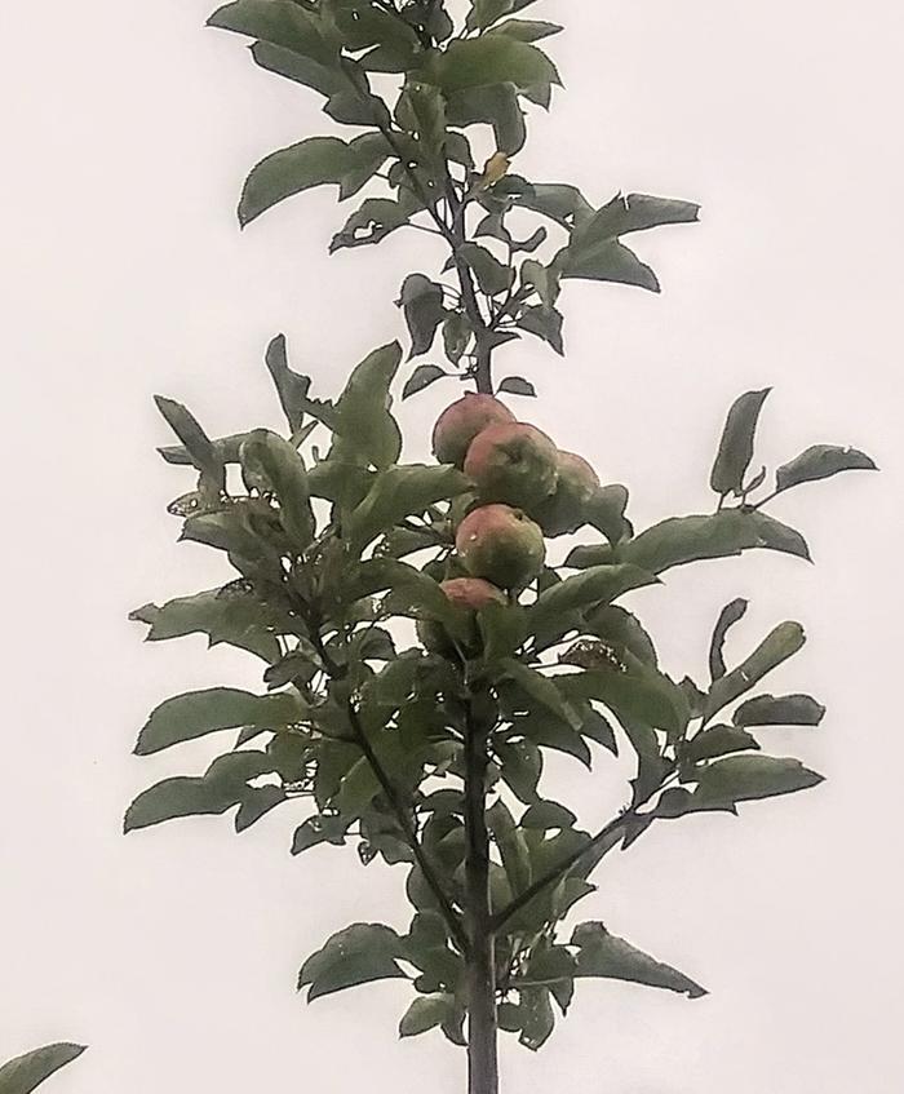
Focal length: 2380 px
The cluster of apple near (508, 497) is at a depth of 1.60 m.
Along the camera's viewing axis, the green leaf near (710, 539) is 1.60 m out.
The distance between the camera and the unripe apple near (513, 465) comes out to 1.59 m.
When the surface at (274, 178) and the surface at (301, 553) are compared by distance to the camera, the closer is the surface at (301, 553).
The distance between the camera and the red-green apple near (501, 545) comes out to 1.56 m.
